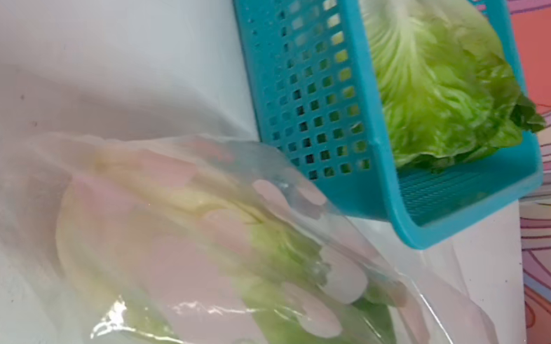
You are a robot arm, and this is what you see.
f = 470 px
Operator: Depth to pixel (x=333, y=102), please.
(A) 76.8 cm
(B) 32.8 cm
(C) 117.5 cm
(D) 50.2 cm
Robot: B
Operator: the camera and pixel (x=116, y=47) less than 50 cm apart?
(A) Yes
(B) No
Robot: A
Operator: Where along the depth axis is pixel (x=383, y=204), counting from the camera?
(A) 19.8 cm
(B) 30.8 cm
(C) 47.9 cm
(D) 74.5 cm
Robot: B
